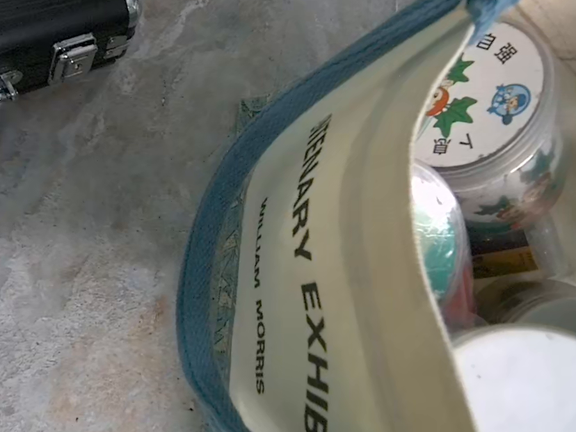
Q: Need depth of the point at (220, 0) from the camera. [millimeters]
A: Approximately 406 millimeters
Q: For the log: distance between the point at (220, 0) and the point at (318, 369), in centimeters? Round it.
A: Approximately 35 centimeters
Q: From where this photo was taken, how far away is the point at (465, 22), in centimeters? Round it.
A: Approximately 15 centimeters
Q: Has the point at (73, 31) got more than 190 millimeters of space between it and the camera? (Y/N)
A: Y
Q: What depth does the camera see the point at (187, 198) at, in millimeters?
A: Approximately 337 millimeters
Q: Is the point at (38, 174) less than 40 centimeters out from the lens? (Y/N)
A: Y
